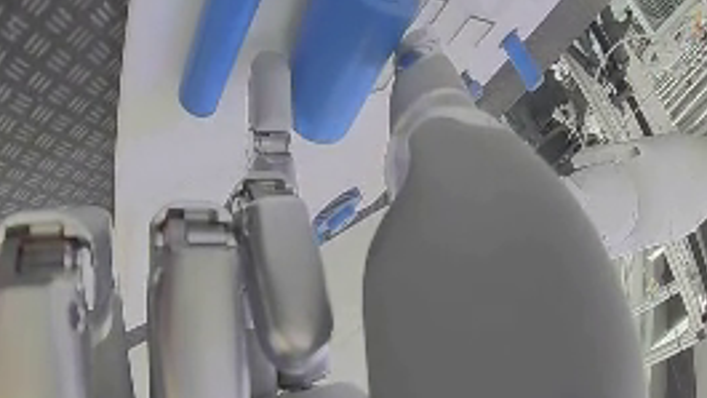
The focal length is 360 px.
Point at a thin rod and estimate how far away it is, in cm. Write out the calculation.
Position in the image: (225, 17)
Opposite edges: (202, 14), (248, 29)
Size in pixels = sqrt((248 - 202)**2 + (29 - 14)**2) = 48 px
Physical size ~ 1.3 cm
Depth = focal length * physical size / size in pixels = 360 * 1.3 / 48 = 9.8 cm
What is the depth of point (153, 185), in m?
0.15
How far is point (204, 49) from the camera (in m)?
0.10
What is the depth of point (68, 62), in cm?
8.8
